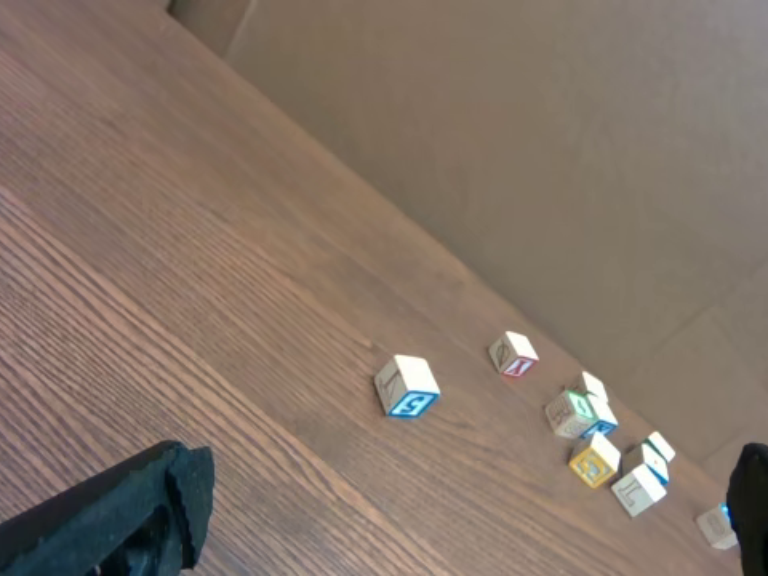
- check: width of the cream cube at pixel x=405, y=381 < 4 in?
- yes
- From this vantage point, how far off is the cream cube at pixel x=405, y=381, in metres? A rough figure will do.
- 0.35 m
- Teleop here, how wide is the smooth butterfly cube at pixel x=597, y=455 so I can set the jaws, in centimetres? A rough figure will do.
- 4 cm
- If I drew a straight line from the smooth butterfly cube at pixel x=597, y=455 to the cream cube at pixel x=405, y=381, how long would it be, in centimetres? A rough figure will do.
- 20 cm
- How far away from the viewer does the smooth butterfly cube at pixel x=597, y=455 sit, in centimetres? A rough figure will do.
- 44 cm
